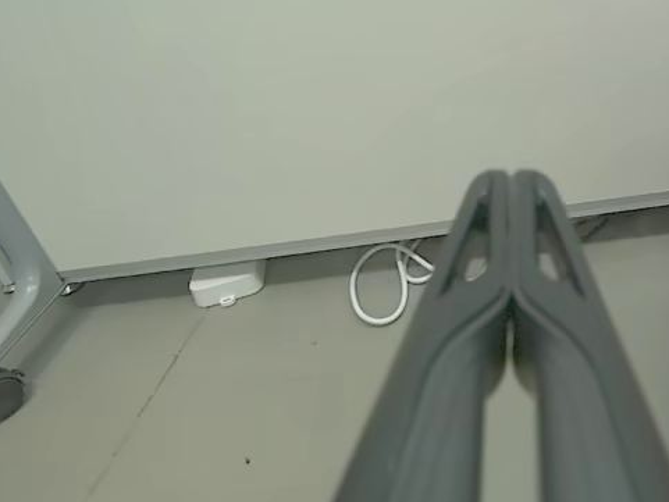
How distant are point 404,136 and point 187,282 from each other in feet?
1.458

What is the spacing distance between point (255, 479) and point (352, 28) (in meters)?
0.474

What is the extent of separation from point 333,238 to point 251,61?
0.828 feet

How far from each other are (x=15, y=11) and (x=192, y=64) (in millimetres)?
196

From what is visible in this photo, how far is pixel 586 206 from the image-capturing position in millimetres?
797

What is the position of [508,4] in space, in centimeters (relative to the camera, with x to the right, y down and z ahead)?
(17.4, -25.6, 67.2)

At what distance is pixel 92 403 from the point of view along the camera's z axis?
3.083ft

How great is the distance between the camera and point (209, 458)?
2.633 feet

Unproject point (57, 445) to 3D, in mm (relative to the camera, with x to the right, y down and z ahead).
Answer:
(-302, 215, 901)

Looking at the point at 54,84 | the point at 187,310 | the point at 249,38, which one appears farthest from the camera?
the point at 187,310

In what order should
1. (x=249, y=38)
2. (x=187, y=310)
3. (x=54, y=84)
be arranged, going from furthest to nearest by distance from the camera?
(x=187, y=310), (x=54, y=84), (x=249, y=38)

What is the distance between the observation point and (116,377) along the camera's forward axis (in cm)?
96.8

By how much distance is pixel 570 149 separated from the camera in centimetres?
75.8

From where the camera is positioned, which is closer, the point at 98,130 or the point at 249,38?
the point at 249,38

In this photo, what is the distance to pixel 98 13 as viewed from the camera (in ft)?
2.625

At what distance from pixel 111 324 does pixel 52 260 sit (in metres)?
0.118

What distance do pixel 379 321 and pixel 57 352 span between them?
1.477 feet

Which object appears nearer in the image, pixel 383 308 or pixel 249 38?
pixel 249 38

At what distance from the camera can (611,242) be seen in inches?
33.29

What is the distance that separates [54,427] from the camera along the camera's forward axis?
931 mm

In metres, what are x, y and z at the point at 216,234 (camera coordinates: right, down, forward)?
(-0.149, -0.024, 0.962)

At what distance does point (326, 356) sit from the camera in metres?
0.866
